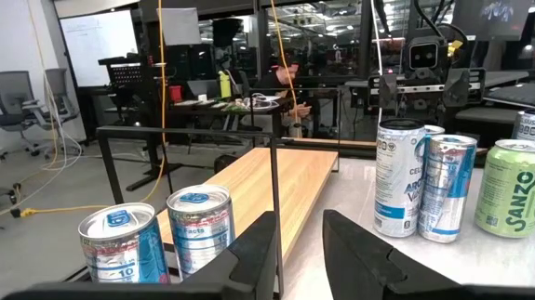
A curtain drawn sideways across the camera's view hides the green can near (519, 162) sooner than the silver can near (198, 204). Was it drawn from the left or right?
right
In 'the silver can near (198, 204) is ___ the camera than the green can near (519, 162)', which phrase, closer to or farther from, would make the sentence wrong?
farther from
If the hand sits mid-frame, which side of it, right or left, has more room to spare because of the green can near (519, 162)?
left
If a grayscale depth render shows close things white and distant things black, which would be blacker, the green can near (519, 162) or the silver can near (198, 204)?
the green can
